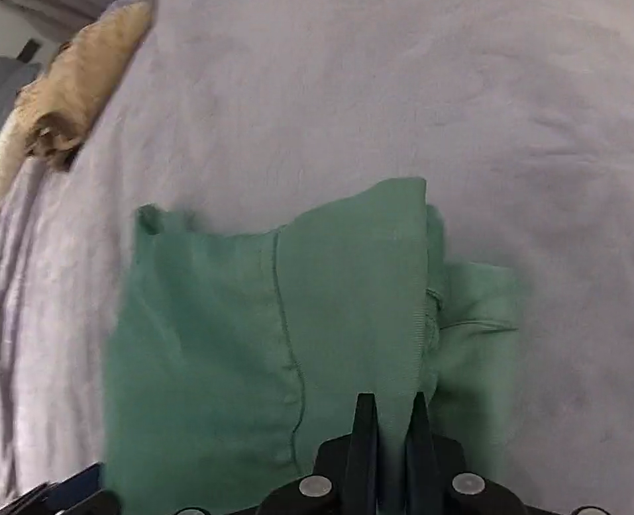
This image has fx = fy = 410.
The point at <199, 432> has a depth from the camera of 17.1 cm.
In the real scene, the point at <332, 425> and the point at <299, 66> are separated by 20.0 cm, point to point.
Out of the point at <299, 66> and the point at <475, 153>, the one further from the camera is the point at <299, 66>.
The distance from the camera to the point at <250, 143> comes out to 23.3 cm.
From the viewpoint of this photo, the point at <332, 425> is 13.4 cm away.
